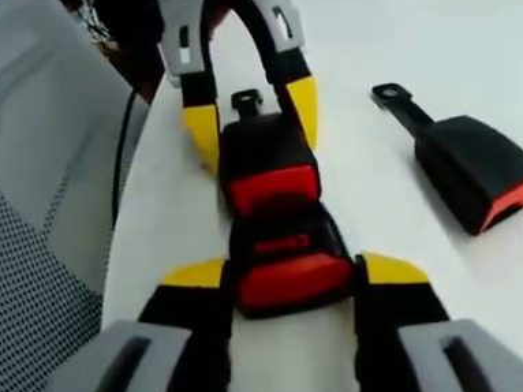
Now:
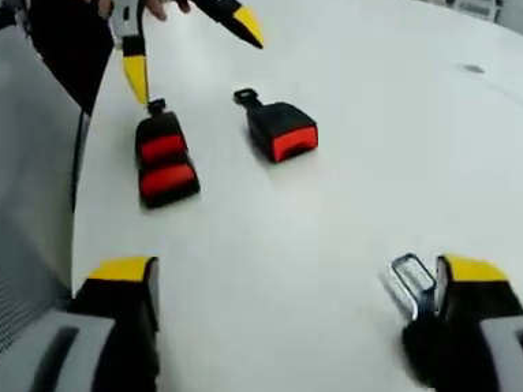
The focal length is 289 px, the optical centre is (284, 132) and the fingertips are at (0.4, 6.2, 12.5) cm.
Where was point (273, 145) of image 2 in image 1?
[490, 208]
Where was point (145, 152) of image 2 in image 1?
[239, 194]
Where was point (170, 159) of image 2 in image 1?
[291, 221]
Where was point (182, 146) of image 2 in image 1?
[313, 190]
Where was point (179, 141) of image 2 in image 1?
[307, 178]
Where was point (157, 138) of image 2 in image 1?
[262, 170]
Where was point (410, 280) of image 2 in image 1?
out of view
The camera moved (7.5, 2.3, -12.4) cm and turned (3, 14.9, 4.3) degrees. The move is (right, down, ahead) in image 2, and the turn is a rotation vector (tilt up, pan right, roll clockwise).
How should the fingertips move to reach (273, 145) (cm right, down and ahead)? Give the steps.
Same point in image 1: (490, 208)
Lens distortion: too large to triangulate
Depth ≈ 24.9 cm
Right of the camera = (x - centre x) * depth / focal length = (273 - 284) * 24.9 / 289 = -0.9 cm
Down from the camera = (y - centre y) * depth / focal length = (145 - 132) * 24.9 / 289 = 1.1 cm
From the fingertips = (right, down, depth) - fingertips = (-0.9, 1.1, 24.9) - (0.4, 6.2, 12.5) = (-1.3, -5.1, 12.4) cm
Would the fingertips close on that exact spot? no
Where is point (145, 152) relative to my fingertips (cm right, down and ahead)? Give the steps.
Same point in image 1: (239, 194)
Lens distortion: large, but it mostly cancels out here
With the camera's turn undone = (239, 194) rotated by (-3, -14.9, -4.3) degrees = (162, 222)
Parallax in y = 222 - 152 = 70 px
Pixels from centre = 222 - 132 = 90 px
Depth = (focal length * move down - pixels from centre * move ahead) / parallax = (289 * 2.3 - 90 * (-12.4)) / 70 = (664.7 - (-1116)) / 70 = 1780.7 / 70 = 25.4 cm
Right of the camera ≈ -13.3 cm
Down from the camera ≈ 1.9 cm
From the fingertips = (right, down, depth) - fingertips = (-13.3, 1.9, 25.4) - (0.4, 6.2, 12.5) = (-13.7, -4.3, 12.9) cm
Would the fingertips close on that exact spot? no
